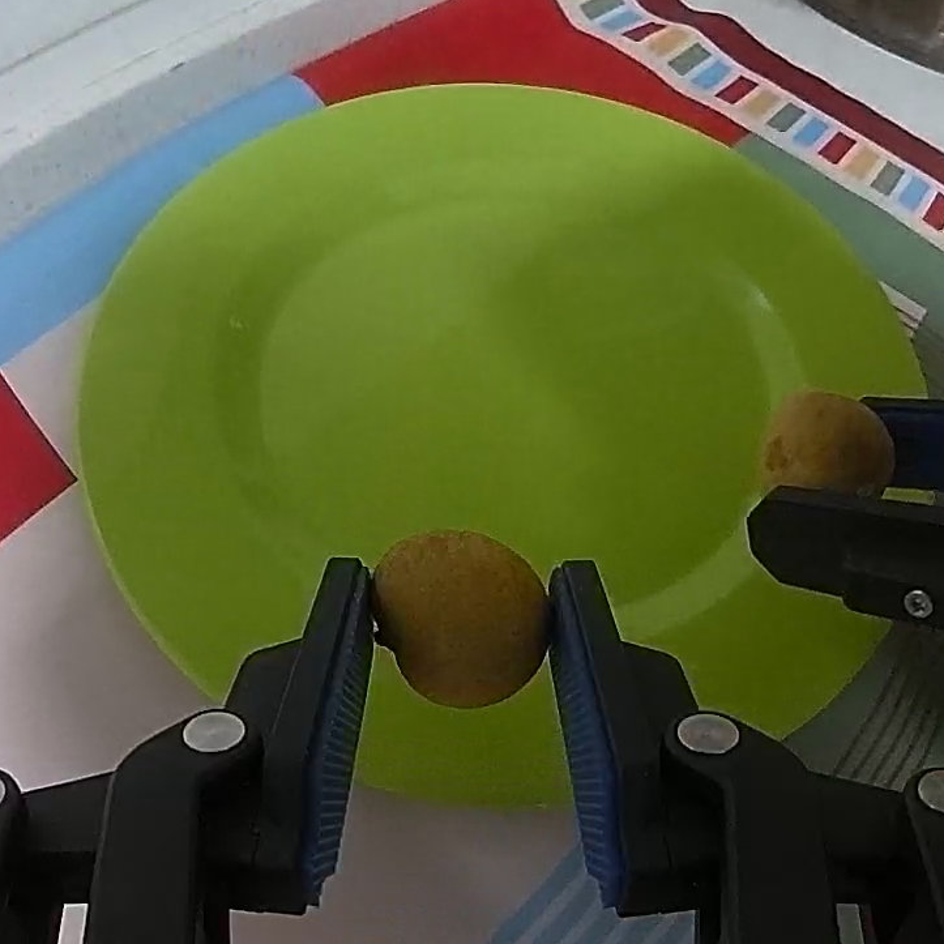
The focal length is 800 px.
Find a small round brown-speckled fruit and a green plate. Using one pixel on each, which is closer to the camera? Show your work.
Small round brown-speckled fruit: at (457, 603), depth: about 10.6 cm
Green plate: at (530, 321), depth: about 21.6 cm
Depths: 10.6 < 21.6
Closer: small round brown-speckled fruit
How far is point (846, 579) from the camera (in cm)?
11.1
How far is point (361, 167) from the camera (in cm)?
23.8
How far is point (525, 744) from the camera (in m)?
0.140
